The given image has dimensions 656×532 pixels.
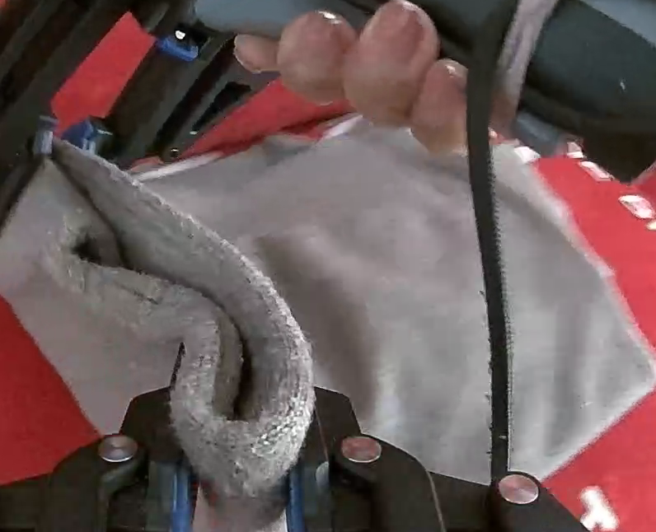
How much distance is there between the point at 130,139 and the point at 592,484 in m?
0.306

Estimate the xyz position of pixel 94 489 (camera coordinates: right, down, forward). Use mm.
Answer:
(-33, 35, 66)

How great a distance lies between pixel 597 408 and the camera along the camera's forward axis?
27.5 centimetres

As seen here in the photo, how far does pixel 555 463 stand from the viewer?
25.2 cm

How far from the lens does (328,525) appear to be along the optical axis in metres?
0.072

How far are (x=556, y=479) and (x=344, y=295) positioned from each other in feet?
0.565

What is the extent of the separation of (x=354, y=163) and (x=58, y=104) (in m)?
0.218

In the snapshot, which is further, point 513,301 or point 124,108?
point 513,301

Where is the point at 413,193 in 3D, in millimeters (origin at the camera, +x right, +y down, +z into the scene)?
(64, -52, 371)

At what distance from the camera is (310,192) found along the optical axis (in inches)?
14.34

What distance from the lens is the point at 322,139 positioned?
0.391 m

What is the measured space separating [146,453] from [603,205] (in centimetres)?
43.7

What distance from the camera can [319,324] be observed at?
29.5 centimetres

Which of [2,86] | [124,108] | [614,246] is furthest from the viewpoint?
[614,246]

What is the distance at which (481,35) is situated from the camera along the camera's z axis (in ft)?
0.283

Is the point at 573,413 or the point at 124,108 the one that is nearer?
the point at 124,108

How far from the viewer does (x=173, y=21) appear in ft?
0.418

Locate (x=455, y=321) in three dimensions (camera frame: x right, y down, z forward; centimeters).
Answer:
(7.9, 3.5, 30.6)

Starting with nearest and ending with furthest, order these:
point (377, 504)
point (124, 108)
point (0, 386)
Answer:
point (377, 504) < point (124, 108) < point (0, 386)

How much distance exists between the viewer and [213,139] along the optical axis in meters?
0.369

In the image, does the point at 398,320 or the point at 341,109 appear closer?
the point at 398,320

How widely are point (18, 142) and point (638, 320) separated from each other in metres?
0.390

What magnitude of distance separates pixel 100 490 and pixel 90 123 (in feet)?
0.486
